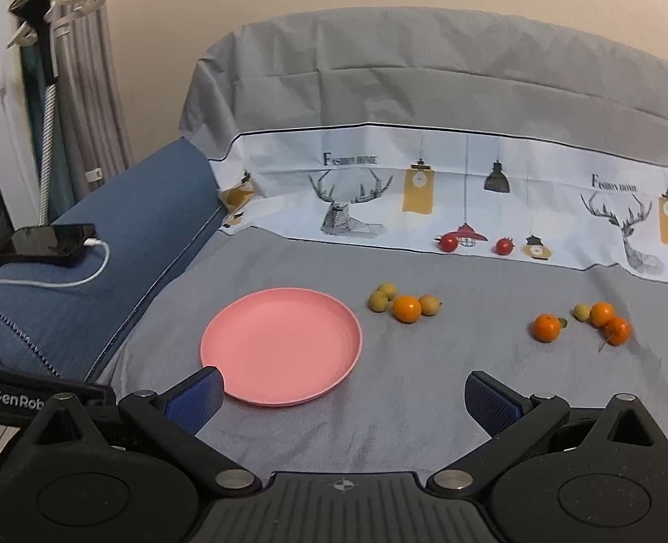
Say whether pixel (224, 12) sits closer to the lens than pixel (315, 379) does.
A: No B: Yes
A
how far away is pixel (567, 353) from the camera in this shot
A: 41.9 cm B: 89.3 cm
A
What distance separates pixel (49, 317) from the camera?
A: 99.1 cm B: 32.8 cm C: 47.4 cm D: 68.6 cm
B
